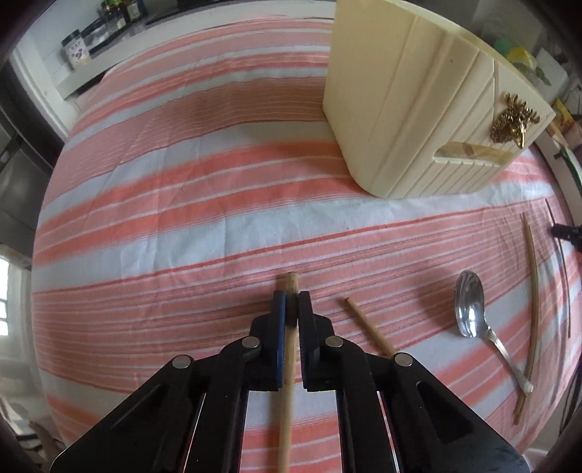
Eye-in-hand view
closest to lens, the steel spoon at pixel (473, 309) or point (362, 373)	point (362, 373)
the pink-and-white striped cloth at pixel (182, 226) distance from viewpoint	136 millimetres
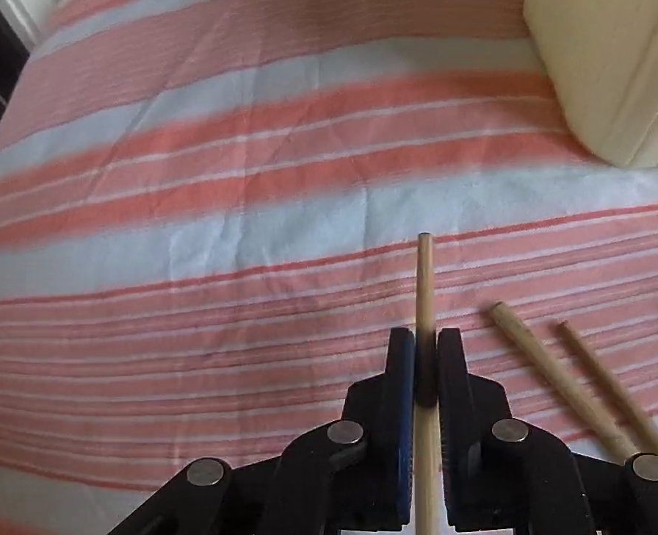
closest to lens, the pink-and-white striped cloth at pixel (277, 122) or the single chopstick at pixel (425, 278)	the single chopstick
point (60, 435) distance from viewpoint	165 millimetres
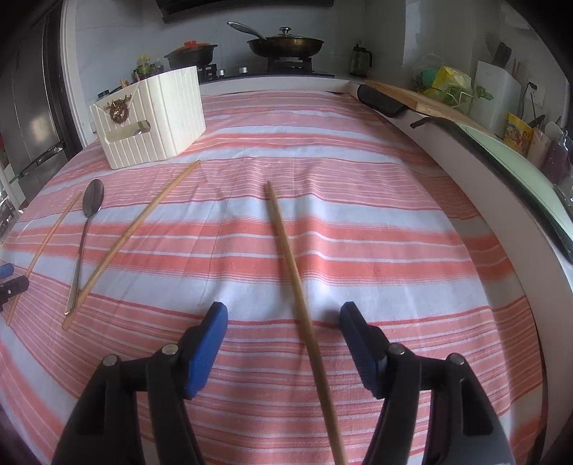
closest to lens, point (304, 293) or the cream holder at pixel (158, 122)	point (304, 293)
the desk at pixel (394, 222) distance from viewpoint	167 millimetres
